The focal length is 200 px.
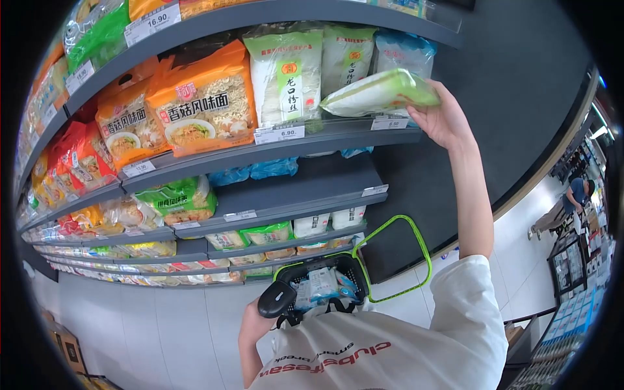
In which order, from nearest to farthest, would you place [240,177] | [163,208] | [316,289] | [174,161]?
1. [174,161]
2. [163,208]
3. [240,177]
4. [316,289]

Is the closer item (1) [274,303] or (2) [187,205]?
(1) [274,303]

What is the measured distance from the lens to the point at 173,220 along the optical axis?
547mm

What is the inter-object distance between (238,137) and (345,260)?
1085 mm

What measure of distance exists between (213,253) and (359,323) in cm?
76.1

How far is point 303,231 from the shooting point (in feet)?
2.820

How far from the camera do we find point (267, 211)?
63.8 centimetres

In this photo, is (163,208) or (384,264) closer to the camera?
(163,208)

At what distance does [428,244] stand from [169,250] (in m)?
1.224

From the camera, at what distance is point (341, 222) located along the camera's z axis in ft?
2.925

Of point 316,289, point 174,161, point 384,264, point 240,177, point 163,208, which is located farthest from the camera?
point 384,264

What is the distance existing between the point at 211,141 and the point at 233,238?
1.776 feet

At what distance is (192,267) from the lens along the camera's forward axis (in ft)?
3.141

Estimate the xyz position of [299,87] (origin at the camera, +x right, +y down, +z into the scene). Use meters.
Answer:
(-0.032, -0.185, 0.325)

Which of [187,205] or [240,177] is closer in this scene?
[187,205]

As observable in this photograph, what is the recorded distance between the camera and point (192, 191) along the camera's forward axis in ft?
1.569

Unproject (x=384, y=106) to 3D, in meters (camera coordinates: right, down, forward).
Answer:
(0.117, -0.147, 0.314)

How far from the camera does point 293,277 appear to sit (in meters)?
1.269

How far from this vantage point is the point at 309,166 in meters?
0.775

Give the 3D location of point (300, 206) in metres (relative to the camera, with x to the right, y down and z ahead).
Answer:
(-0.060, 0.054, 0.665)

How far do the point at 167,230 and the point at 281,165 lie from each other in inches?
19.66

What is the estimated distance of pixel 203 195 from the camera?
0.533m

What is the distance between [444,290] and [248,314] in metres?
0.408
